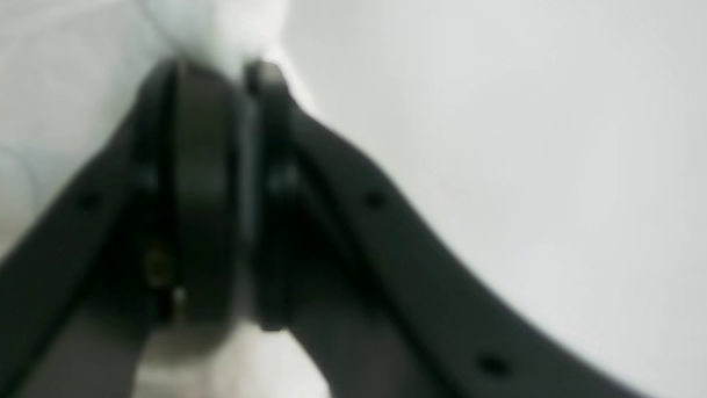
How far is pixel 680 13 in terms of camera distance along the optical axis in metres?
0.300

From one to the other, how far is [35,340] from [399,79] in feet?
0.724

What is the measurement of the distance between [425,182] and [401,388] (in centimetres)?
18.9

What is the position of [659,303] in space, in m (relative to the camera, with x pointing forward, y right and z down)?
(0.266, 0.111, 0.038)

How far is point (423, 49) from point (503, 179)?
6.1 centimetres

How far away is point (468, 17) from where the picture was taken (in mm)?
278

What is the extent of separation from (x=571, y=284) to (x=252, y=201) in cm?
19.0

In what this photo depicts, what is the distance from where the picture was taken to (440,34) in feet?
0.897

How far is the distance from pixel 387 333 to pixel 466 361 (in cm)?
1.1

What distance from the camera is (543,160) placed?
10.62 inches

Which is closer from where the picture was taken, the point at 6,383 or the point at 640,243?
the point at 6,383

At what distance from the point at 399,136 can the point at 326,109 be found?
31 millimetres

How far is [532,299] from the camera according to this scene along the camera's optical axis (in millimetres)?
255

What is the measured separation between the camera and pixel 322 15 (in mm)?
263

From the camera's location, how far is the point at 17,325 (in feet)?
0.198

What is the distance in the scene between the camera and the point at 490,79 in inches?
10.75

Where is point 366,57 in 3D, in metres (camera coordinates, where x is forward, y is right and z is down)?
(0.264, 0.004, -0.058)

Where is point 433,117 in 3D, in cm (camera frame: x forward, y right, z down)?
(26.4, 3.1, -3.3)

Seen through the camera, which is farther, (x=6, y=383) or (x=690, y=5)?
(x=690, y=5)

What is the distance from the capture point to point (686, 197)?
27.9 centimetres
